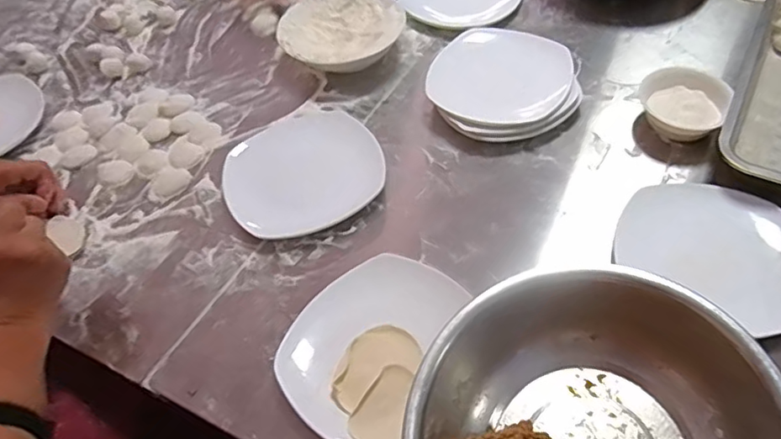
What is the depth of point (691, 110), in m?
0.66
